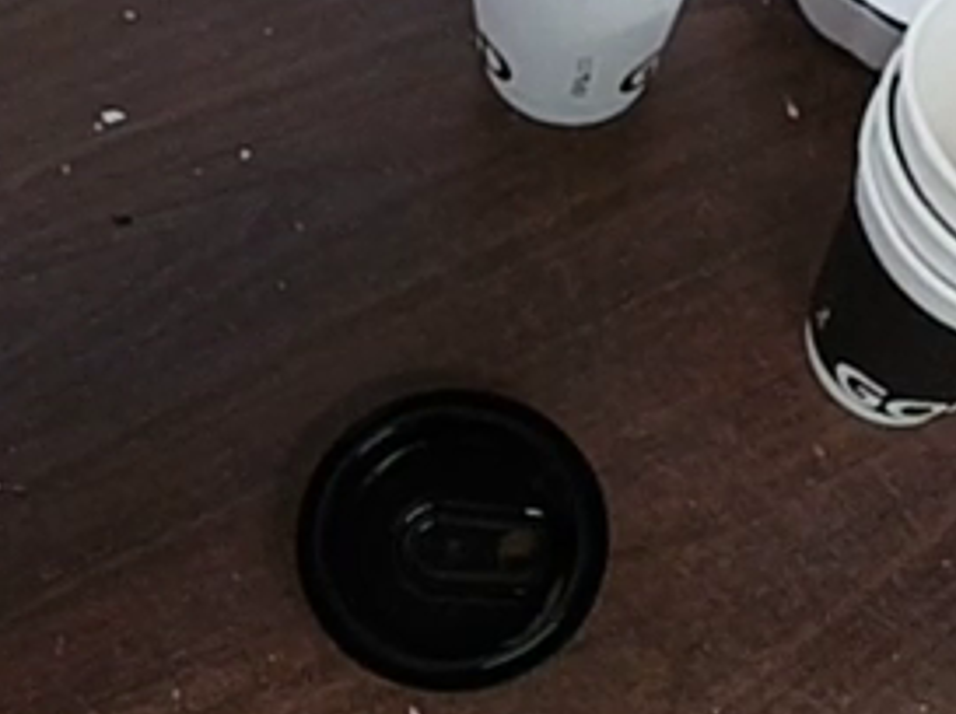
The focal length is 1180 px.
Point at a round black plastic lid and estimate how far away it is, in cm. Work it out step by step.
Location: (456, 516)
Endpoints: (299, 540), (607, 540)
Apparent size = 607 - 299 = 308 px
True size ~ 8.9 cm
Distance from the camera = focal length * true size / apparent size = 1180 * 8.9 / 308 = 34.1 cm
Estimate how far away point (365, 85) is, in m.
0.424
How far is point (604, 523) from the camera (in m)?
0.334
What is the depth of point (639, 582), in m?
0.349
